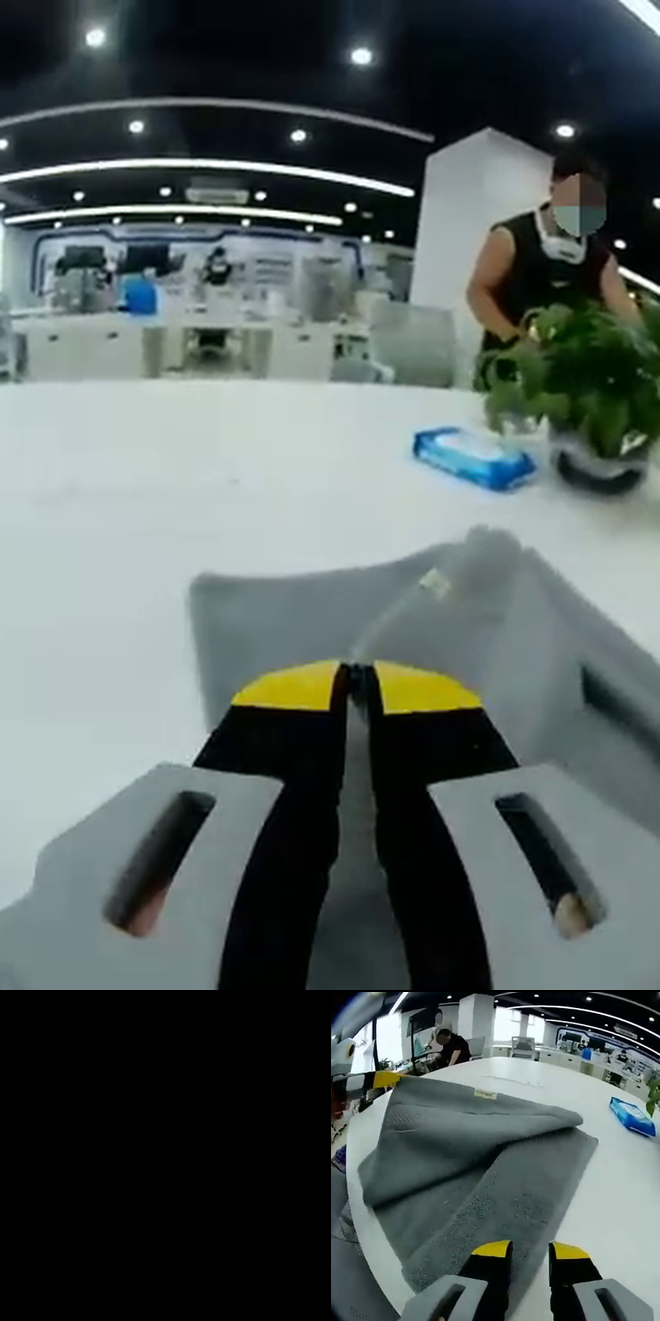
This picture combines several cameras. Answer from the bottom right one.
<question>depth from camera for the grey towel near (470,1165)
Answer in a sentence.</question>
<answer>The grey towel near (470,1165) lies at roughly 7.7 inches from the camera.</answer>
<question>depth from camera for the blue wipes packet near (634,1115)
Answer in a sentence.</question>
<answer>The blue wipes packet near (634,1115) lies at roughly 10.9 inches from the camera.</answer>
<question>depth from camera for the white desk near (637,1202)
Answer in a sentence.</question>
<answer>The white desk near (637,1202) lies at roughly 5.4 inches from the camera.</answer>
